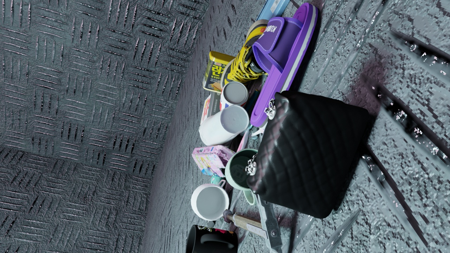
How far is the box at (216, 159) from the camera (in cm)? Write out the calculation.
Edge pixels: (192, 152), (235, 152)
Physical span across the view ≈ 12.0 cm
Span in pixels = 235 - 192 = 43 px
Focal length ≈ 320 px
Depth = focal length * physical span / span in pixels = 320 * 12.0 / 43 = 89.3 cm
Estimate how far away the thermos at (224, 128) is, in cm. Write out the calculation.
Edge pixels: (200, 138), (247, 113)
Physical span across the view ≈ 14.0 cm
Span in pixels = sqrt((247 - 200)^2 + (138 - 113)^2) = 53 px
Depth = focal length * physical span / span in pixels = 320 * 14.0 / 53 = 84.5 cm
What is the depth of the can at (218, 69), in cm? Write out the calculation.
Edge pixels: (222, 53), (212, 91)
Physical span across the view ≈ 11.8 cm
Span in pixels = sqrt((222 - 212)^2 + (91 - 53)^2) = 39 px
Depth = focal length * physical span / span in pixels = 320 * 11.8 / 39 = 96.8 cm
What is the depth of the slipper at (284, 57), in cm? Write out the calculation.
Edge pixels: (306, 2), (251, 124)
Physical span across the view ≈ 26.6 cm
Span in pixels = sqrt((306 - 251)^2 + (124 - 2)^2) = 134 px
Depth = focal length * physical span / span in pixels = 320 * 26.6 / 134 = 63.5 cm
